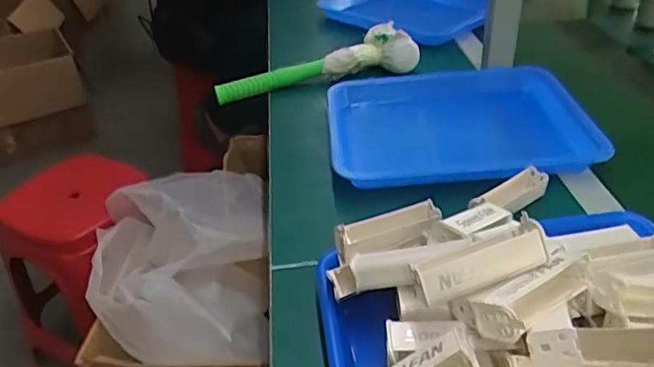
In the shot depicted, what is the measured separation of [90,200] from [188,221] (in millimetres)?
313

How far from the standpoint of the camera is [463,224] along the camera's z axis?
1.608 ft

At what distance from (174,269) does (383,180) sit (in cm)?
43.2

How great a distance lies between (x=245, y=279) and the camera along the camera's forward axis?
1.091 metres

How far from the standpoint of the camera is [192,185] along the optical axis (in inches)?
46.32

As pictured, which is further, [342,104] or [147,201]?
[147,201]

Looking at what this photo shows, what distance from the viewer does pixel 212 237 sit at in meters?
0.973

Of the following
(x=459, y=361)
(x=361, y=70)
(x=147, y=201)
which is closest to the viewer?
(x=459, y=361)

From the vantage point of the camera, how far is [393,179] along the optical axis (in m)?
0.662

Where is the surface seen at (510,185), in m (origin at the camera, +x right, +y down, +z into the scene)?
(0.205, 0.002, 0.622)

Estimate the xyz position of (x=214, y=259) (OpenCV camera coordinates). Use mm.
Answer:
(-184, 124, 912)

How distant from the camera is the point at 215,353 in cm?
91.9

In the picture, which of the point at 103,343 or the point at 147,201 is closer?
the point at 103,343

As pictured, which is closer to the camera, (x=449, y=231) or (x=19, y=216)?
(x=449, y=231)

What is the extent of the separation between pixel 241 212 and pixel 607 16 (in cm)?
90.1

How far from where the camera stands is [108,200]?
108.2 centimetres

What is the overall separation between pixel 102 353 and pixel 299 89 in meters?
0.535

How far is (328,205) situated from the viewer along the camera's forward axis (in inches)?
27.41

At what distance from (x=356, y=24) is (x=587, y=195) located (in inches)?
30.18

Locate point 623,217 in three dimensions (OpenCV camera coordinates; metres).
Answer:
(0.300, 0.035, 0.564)

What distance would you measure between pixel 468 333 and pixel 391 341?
0.191 feet

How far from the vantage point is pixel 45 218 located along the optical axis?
3.719 feet

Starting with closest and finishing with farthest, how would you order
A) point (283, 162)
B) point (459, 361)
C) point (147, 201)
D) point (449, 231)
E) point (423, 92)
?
point (459, 361) < point (449, 231) < point (283, 162) < point (423, 92) < point (147, 201)
